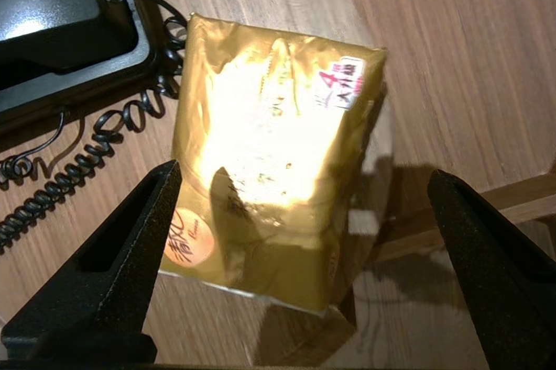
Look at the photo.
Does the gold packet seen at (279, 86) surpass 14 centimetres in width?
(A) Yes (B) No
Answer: B
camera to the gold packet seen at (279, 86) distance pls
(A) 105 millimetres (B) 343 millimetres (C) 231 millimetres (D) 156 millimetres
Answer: D
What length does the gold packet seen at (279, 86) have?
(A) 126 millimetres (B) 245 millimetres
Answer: A
